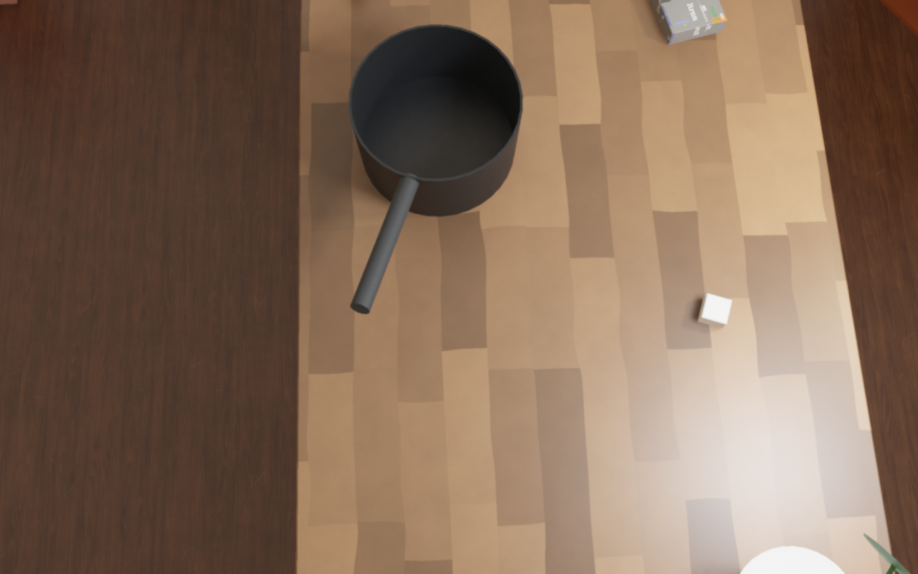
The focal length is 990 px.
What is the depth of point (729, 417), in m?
1.142
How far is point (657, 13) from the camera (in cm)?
129.5
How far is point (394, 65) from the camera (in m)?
1.217
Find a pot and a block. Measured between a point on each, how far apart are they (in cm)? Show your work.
Pot: pixel (432, 129), depth ≈ 124.7 cm
Block: pixel (714, 311), depth ≈ 115.7 cm
Gap in the image plane ≈ 40.1 cm
Depth gap = 124.7 - 115.7 = 9.0 cm
Straight-line distance = √(gap in the image plane² + depth gap²) = √(40.1² + 9.0²) = 41.1 cm
